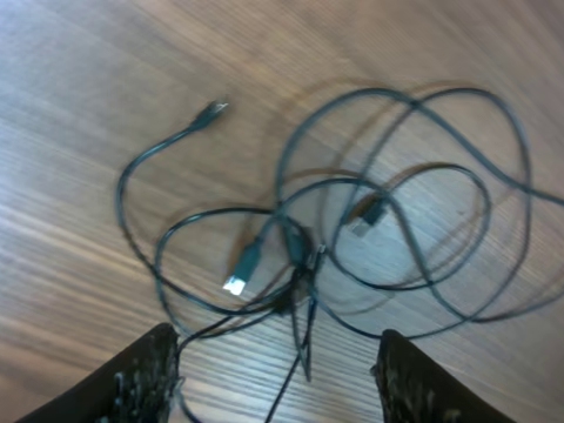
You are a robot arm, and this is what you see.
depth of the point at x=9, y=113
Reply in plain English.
Around 20.7 centimetres.

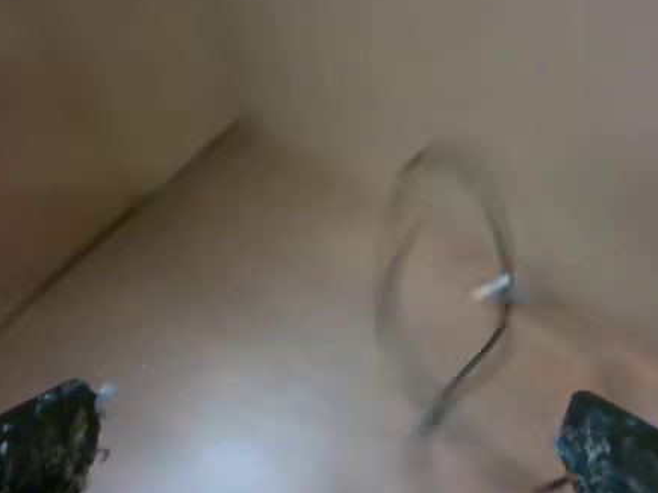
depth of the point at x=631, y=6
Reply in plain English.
Around 17.1 centimetres.

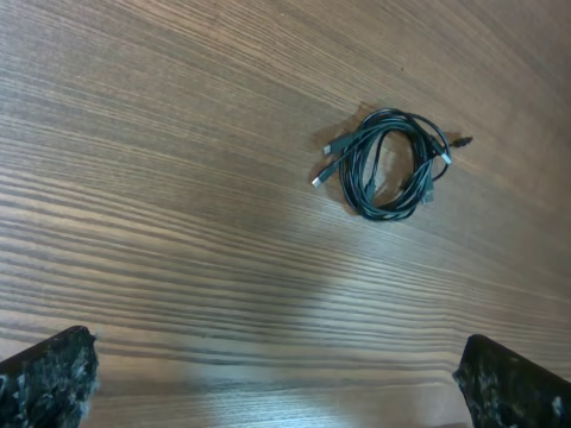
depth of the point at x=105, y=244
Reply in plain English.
Around 26.8 centimetres.

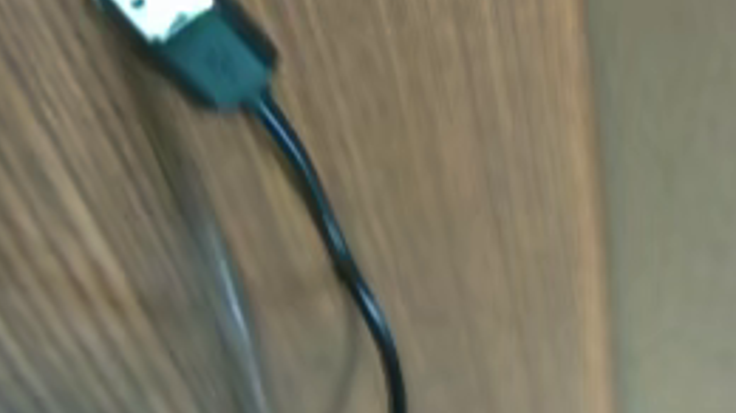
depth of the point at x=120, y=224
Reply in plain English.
Around 14.3 centimetres.

